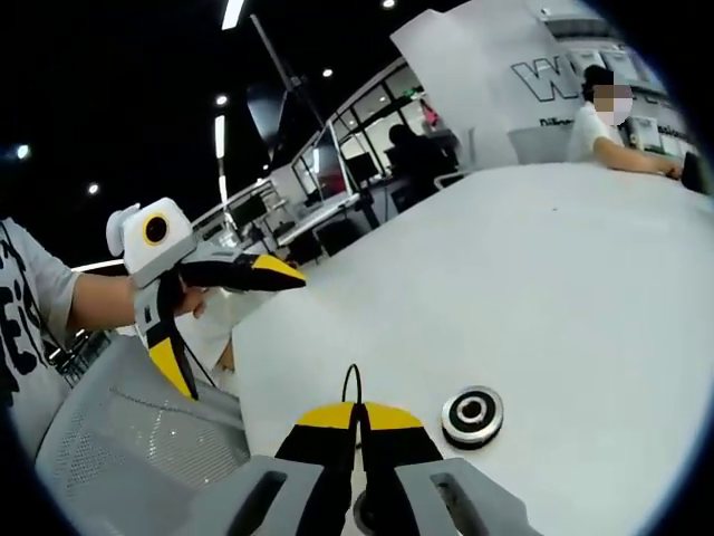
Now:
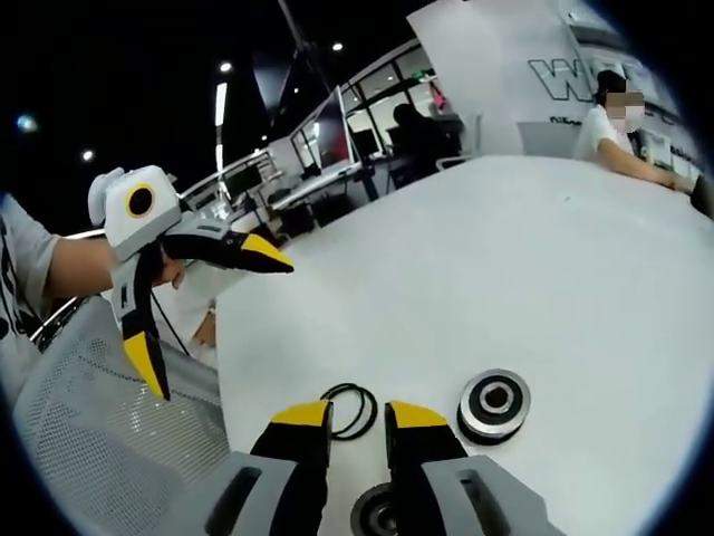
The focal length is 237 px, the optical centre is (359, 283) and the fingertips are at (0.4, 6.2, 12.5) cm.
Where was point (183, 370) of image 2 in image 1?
[207, 396]
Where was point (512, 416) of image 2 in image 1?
[485, 424]
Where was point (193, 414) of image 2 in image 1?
[217, 436]
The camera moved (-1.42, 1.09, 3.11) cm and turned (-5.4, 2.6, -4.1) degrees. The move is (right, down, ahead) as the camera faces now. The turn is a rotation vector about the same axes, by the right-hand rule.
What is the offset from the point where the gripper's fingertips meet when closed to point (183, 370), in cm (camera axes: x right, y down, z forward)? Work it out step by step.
In image 1: (207, 396)
Lens distortion: too large to triangulate
Depth: about 20.2 cm
Right of the camera: about -20.1 cm
Down from the camera: about 9.9 cm
Offset = (right, down, depth) - fingertips = (-20.1, 9.9, 20.2) - (0.4, 6.2, 12.5) = (-20.5, 3.7, 7.7) cm
Would the fingertips close on that exact spot? no
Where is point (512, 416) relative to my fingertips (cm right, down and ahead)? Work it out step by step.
In image 1: (485, 424)
Lens distortion: too large to triangulate
Depth: about 9.0 cm
Right of the camera: about 7.9 cm
Down from the camera: about 6.9 cm
Offset = (right, down, depth) - fingertips = (7.9, 6.9, 9.0) - (0.4, 6.2, 12.5) = (7.5, 0.7, -3.5) cm
Would the fingertips close on that exact spot? no
